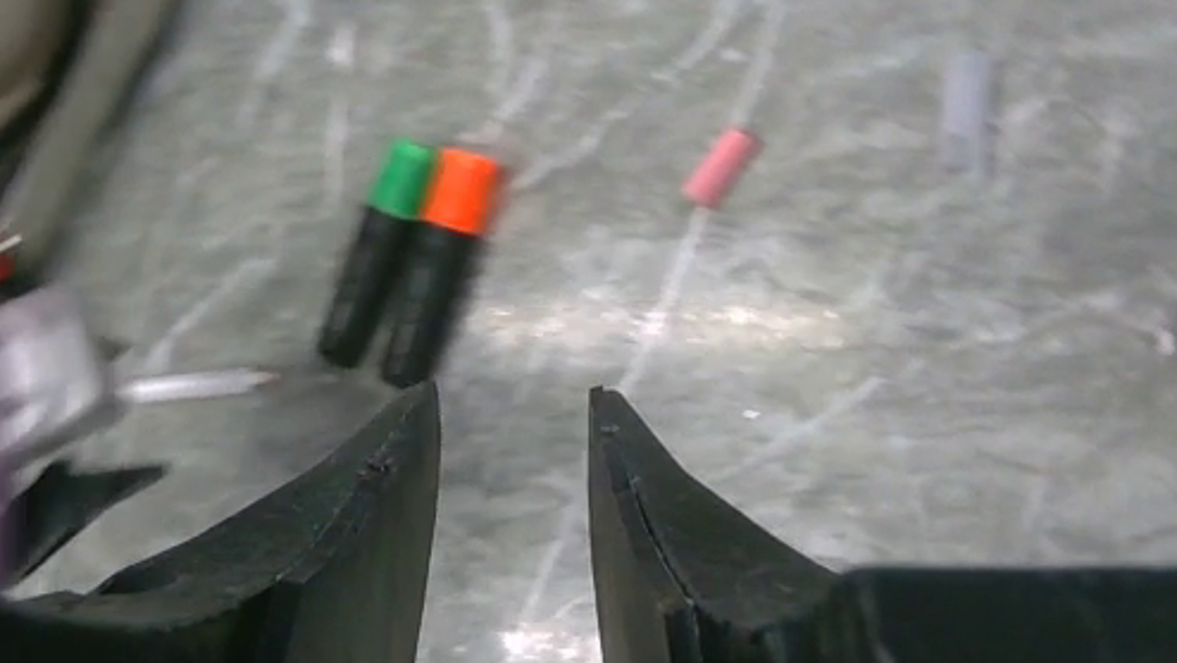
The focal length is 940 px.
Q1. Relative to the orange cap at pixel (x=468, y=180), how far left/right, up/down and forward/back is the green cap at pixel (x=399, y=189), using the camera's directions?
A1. Left 3.2 cm / down 0.2 cm / forward 1.7 cm.

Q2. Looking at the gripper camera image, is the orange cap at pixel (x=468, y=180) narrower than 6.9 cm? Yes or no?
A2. Yes.

